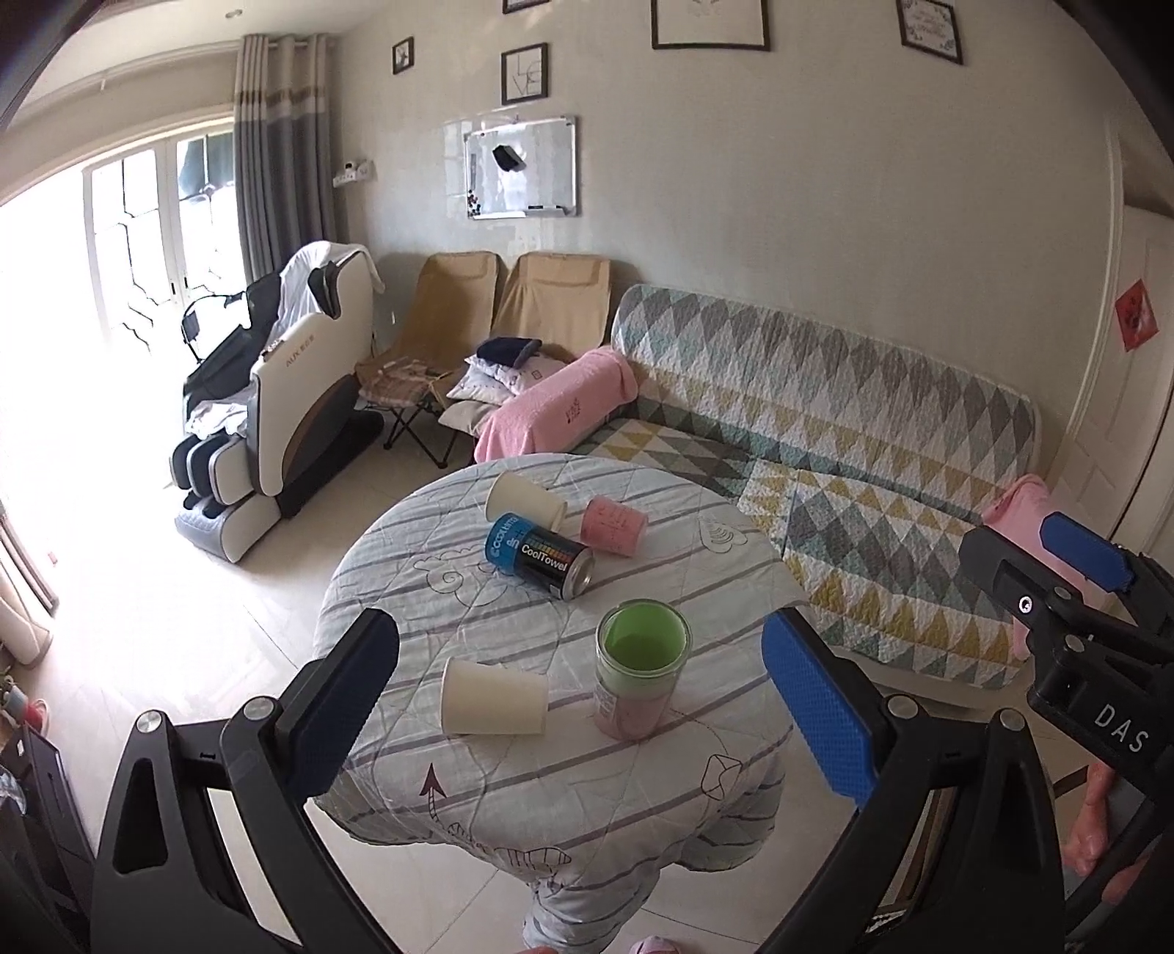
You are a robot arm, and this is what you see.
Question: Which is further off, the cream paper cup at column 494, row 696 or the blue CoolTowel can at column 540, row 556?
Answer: the blue CoolTowel can

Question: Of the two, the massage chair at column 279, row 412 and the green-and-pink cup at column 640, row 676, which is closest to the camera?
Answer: the green-and-pink cup

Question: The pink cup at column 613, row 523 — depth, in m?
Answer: roughly 0.519m

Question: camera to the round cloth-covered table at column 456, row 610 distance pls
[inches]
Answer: roughly 18.7in

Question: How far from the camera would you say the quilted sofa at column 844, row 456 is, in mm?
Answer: roughly 1255mm

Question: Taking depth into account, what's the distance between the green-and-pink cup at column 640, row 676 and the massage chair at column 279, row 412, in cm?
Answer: roughly 172.8cm

